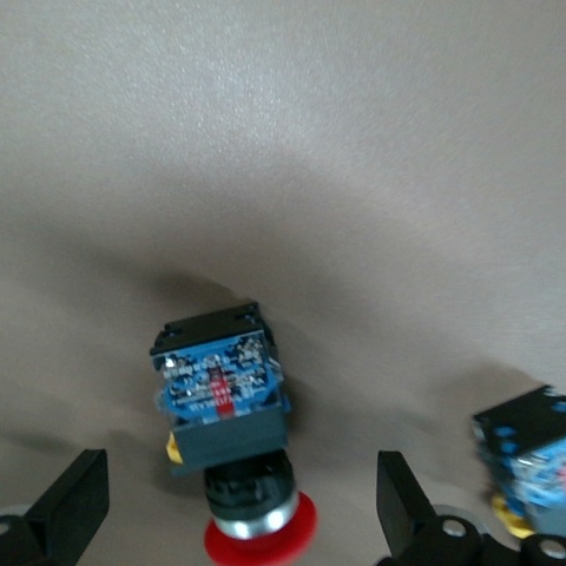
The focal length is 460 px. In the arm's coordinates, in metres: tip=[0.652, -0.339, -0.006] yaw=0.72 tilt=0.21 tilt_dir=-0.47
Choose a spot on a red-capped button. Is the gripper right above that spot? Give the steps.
Red-capped button: pixel (224, 442)
Spot straight below the gripper: (243, 460)
Gap right in the picture ~ -0.007 m
Gap up in the picture ~ 0.014 m
Picture right, in the arm's axes = (cos(yaw), sin(yaw)) = (cos(0.72), sin(0.72)) = (0.752, 0.659)
Picture up, in the arm's axes = (-sin(yaw), cos(yaw)) = (-0.659, 0.752)
Move = gap right * picture right + gap up * picture up = -0.007 * (0.752, 0.659) + 0.014 * (-0.659, 0.752) = (-0.014, 0.006) m
New position = tip + move = (0.652, -0.339) + (-0.014, 0.006) = (0.638, -0.333) m
Distance to move = sqrt((-0.014)**2 + 0.006**2) = 0.015 m
Lined up (within 0.02 m)? 0.015 < 0.02, so yes
